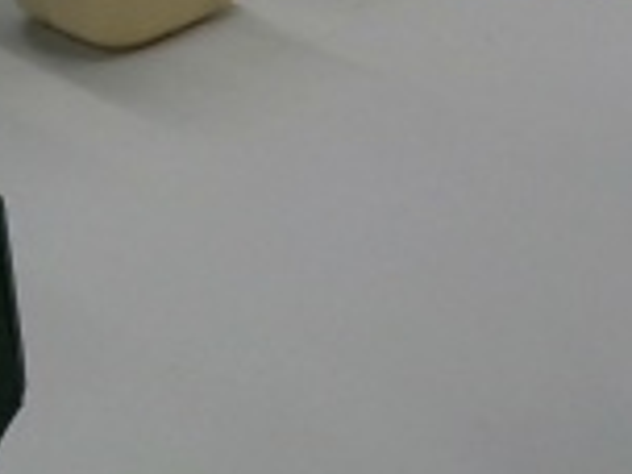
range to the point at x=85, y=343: 23.7 centimetres
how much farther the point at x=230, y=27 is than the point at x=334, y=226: 12.4 centimetres
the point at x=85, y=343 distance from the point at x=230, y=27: 20.4 centimetres
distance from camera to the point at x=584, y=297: 24.6 centimetres
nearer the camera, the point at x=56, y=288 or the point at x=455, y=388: the point at x=455, y=388
